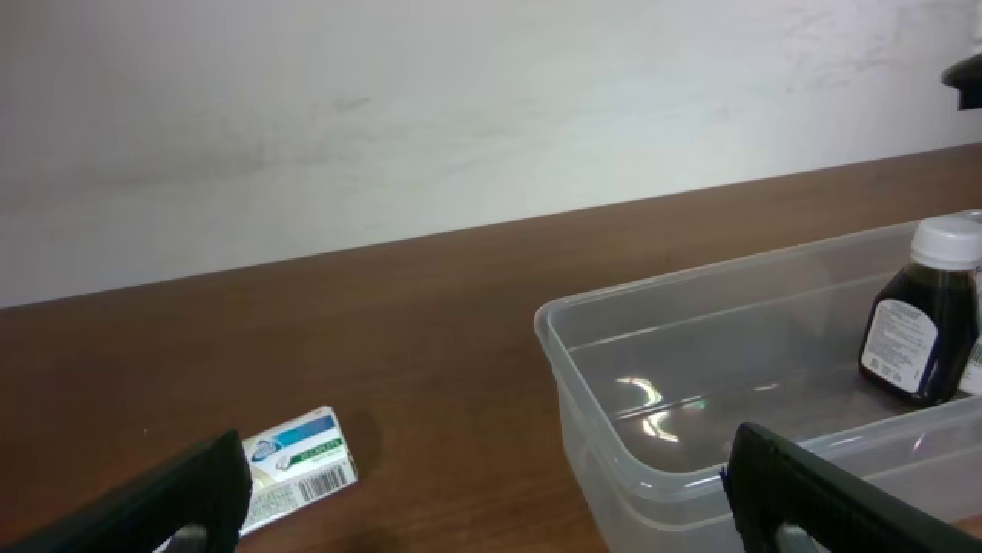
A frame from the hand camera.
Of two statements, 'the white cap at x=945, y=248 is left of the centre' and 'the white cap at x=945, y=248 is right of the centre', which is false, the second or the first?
The first
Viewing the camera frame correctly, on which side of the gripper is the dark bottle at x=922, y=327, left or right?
Right
